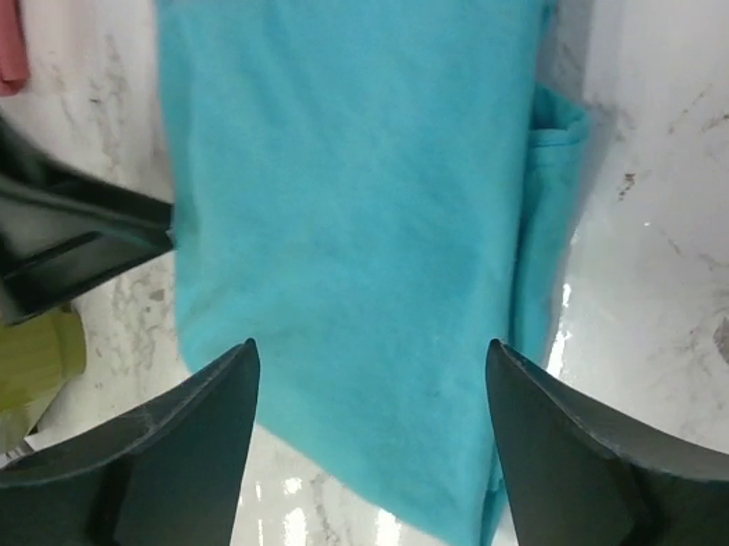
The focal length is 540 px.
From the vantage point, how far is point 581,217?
179 millimetres

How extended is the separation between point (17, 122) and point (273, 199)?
43.1 cm

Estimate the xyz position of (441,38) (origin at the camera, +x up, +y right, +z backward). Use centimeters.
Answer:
(8.0, 2.6, -18.3)

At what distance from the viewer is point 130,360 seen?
0.452 meters

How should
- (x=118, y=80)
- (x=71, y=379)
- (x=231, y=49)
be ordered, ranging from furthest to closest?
(x=71, y=379) → (x=118, y=80) → (x=231, y=49)

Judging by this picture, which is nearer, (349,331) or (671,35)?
(671,35)

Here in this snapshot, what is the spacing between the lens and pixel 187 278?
0.308m

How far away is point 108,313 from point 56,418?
9.89 inches

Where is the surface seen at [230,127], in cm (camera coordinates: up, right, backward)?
(7.1, -6.5, -26.6)

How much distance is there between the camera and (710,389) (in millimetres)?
160

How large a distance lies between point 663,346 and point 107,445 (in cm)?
15.9

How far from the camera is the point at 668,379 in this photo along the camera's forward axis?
0.168 metres

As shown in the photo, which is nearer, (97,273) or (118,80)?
(97,273)

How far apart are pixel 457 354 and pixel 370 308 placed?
0.042 metres

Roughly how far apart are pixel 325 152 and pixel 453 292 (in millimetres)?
81

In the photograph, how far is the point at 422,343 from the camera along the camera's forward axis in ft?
0.700

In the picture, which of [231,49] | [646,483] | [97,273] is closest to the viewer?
[646,483]

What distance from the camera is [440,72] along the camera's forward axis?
7.34 inches

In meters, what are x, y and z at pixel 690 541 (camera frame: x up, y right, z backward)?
(-0.028, 0.034, -0.054)

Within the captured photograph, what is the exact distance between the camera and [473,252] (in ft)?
0.638

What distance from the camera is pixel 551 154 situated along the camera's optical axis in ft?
0.551

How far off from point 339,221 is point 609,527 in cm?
17.3

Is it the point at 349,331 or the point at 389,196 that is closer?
the point at 389,196
